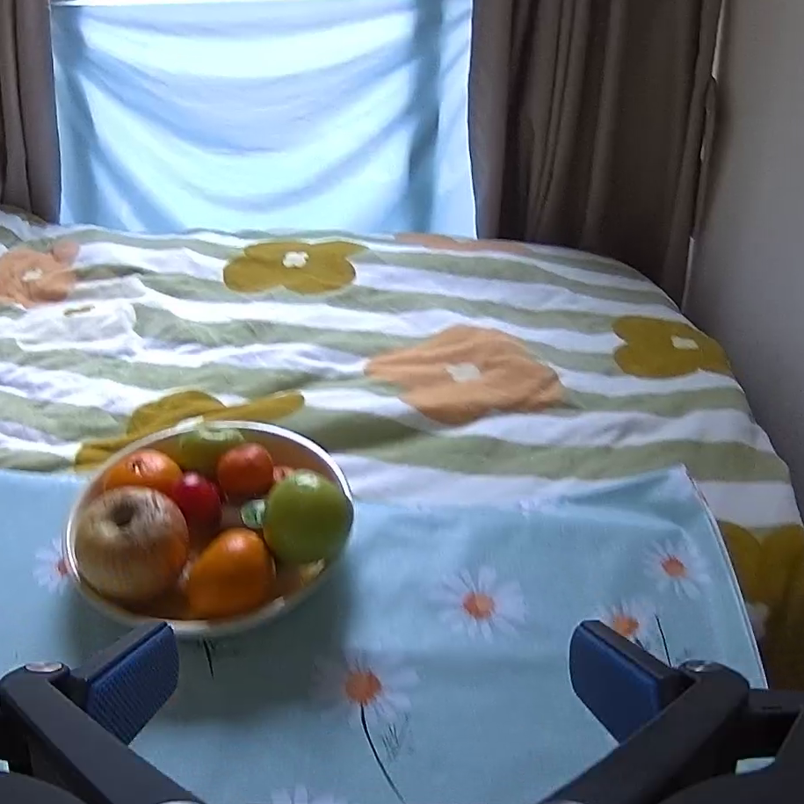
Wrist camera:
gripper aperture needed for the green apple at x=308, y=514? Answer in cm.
Close to 5.3 cm.
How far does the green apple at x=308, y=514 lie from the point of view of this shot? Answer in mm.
383 mm or so.
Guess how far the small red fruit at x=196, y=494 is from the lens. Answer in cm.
41.9 cm, roughly.
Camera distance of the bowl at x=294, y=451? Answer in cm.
48.9 cm, roughly.
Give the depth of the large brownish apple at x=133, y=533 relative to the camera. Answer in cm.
37.0 cm, roughly.
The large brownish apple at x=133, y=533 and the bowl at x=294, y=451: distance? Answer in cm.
That's roughly 15.5 cm.
